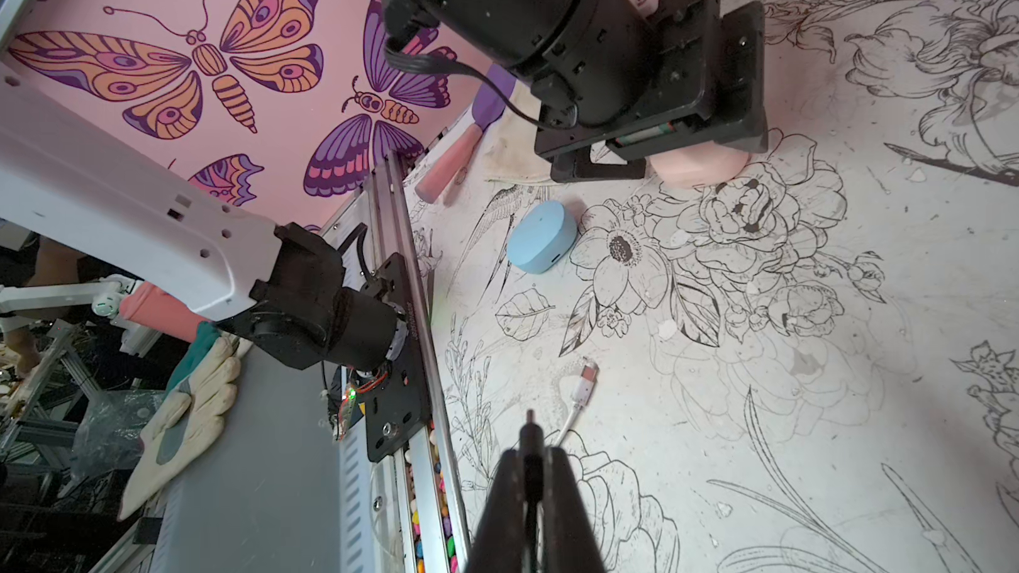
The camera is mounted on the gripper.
- Teleop here, how wide is the blue case so I can set the jaws?
a: 5.6cm
b: 3.2cm
- a
- What's the range from the camera to the blue case?
a: 32.2cm
b: 20.9cm
- a
